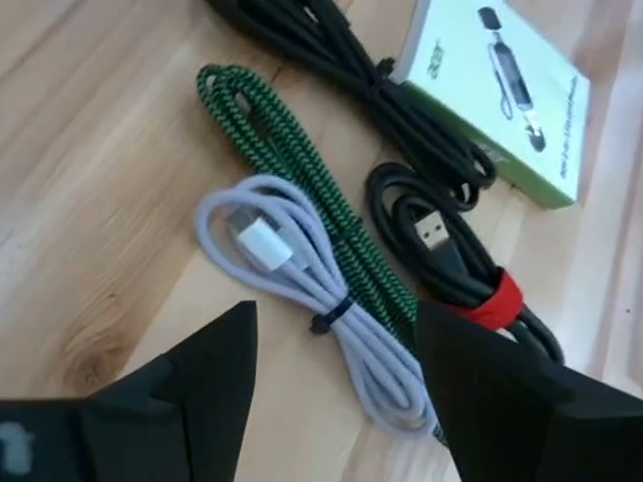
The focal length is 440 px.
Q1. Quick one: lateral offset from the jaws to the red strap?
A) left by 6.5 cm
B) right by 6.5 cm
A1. B

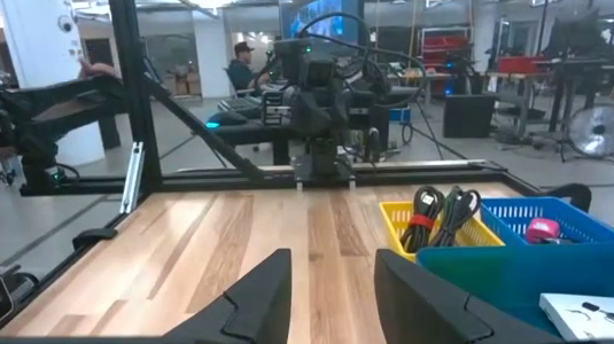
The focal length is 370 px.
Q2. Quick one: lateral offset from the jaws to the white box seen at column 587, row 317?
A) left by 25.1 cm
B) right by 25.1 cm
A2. B

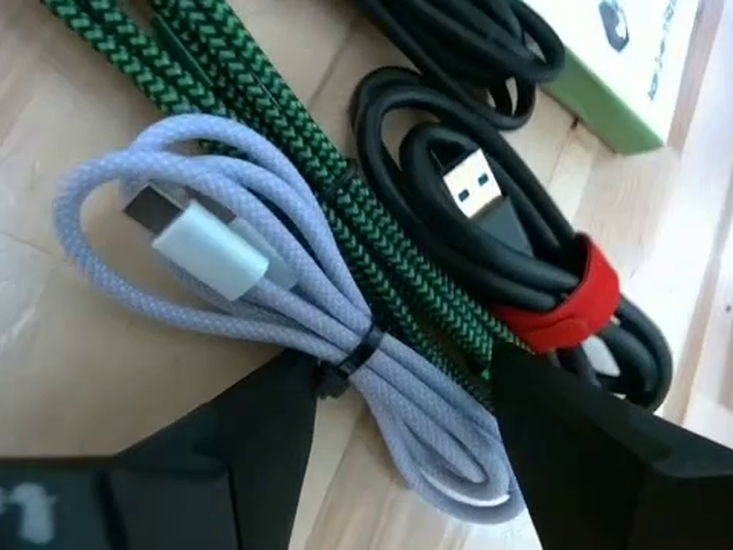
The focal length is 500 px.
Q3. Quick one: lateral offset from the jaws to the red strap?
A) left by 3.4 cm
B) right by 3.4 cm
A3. B

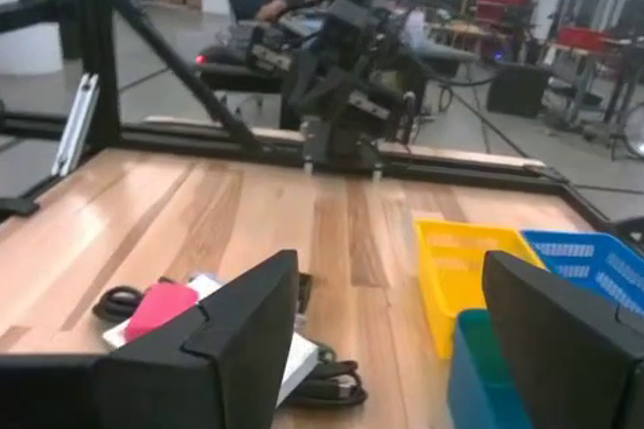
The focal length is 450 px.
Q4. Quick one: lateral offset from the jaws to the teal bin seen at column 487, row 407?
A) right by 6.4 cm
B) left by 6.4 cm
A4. A

